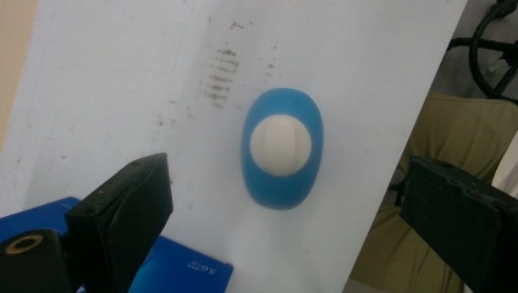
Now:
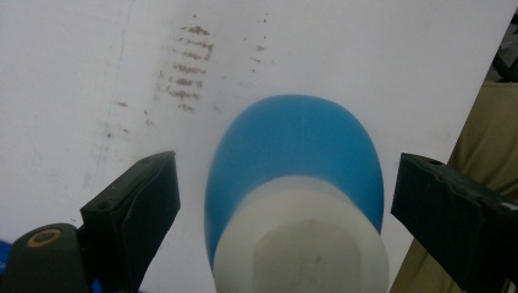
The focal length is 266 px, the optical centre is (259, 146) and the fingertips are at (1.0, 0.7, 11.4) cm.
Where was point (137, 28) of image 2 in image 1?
[186, 50]
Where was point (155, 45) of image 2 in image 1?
[198, 62]
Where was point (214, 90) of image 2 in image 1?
[237, 94]
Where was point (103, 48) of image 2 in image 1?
[161, 62]
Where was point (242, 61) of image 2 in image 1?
[258, 74]
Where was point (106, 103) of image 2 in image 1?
[161, 100]
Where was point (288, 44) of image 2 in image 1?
[291, 64]
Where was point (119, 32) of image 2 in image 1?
[173, 52]
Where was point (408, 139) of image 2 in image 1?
[374, 132]
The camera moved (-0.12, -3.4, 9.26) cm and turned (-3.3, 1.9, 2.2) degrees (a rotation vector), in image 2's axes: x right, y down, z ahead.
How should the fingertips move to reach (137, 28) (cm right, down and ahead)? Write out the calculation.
In image 1: (186, 50)
Lens distortion: small
With the camera's turn undone = (186, 50) rotated by (3.3, -1.9, -2.2) degrees = (171, 34)
Shift in x = 171 - 137 = 34 px
Pixels from centre = 171 - 259 = -88 px
Depth = (focal length × move right - pixels from centre × move ahead) / shift = (266 × (-0.12) - (-88) × 9.26) / 34 = (-31.92 - (-814.88)) / 34 = 782.96 / 34 = 23.0 cm
Right of the camera = (x - centre x) × depth / focal length = (137 - 259) × 23.0 / 266 = -10.5 cm
Down from the camera = (y - centre y) × depth / focal length = (28 - 146) × 23.0 / 266 = -10.2 cm
Offset = (right, down, depth) - fingertips = (-10.5, -10.2, 23.0) - (1.0, 0.7, 11.4) = (-11.5, -10.9, 11.6) cm
Between the fingers? no
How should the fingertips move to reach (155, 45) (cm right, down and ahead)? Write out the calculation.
In image 1: (198, 62)
Lens distortion: small
With the camera's turn undone = (198, 62) rotated by (3.3, -1.9, -2.2) degrees = (184, 47)
Shift in x = 184 - 155 = 29 px
Pixels from centre = 184 - 259 = -75 px
Depth = (focal length × move right - pixels from centre × move ahead) / shift = (266 × (-0.12) - (-75) × 9.26) / 29 = (-31.92 - (-694.5)) / 29 = 662.58 / 29 = 22.8 cm
Right of the camera = (x - centre x) × depth / focal length = (155 - 259) × 22.8 / 266 = -8.9 cm
Down from the camera = (y - centre y) × depth / focal length = (45 - 146) × 22.8 / 266 = -8.7 cm
Offset = (right, down, depth) - fingertips = (-8.9, -8.7, 22.8) - (1.0, 0.7, 11.4) = (-9.9, -9.4, 11.4) cm
Between the fingers? no
